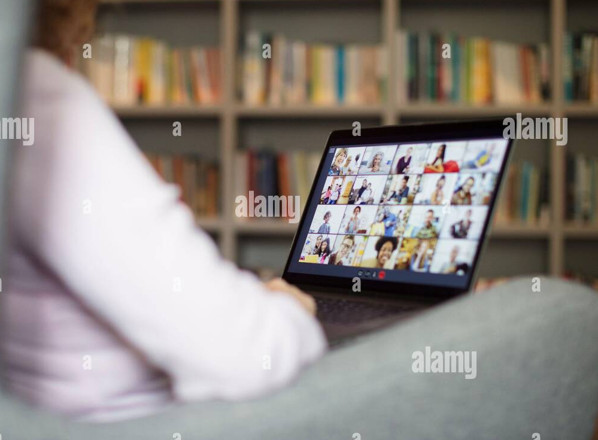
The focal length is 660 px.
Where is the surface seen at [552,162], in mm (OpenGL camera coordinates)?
(987, 223, -2644)

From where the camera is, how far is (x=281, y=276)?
1.28 metres

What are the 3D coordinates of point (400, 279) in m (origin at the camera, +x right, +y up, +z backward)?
(0.16, -0.09, -1.02)

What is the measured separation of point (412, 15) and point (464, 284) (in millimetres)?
2182

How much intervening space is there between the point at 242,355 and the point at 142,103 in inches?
92.0

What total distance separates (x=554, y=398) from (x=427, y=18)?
8.24ft

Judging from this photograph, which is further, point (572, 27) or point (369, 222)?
point (572, 27)

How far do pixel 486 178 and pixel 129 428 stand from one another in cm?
64

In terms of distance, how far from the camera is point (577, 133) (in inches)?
112

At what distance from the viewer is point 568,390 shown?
61 cm

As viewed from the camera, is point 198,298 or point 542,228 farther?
point 542,228

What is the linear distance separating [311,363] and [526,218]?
228 cm

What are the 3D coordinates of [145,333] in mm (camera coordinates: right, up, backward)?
(-119, -88, -507)

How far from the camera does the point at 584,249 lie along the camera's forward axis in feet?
9.39

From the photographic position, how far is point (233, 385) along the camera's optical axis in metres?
0.52

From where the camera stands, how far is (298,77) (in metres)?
2.69

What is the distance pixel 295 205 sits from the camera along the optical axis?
8.90 feet

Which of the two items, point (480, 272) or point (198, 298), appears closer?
point (198, 298)

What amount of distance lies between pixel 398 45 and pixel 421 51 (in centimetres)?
9

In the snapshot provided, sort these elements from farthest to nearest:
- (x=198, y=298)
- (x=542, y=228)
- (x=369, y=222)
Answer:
(x=542, y=228), (x=369, y=222), (x=198, y=298)

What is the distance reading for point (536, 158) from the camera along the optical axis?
2.89 meters

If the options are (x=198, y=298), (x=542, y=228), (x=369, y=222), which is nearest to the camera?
(x=198, y=298)

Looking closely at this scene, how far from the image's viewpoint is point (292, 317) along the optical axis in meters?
0.58
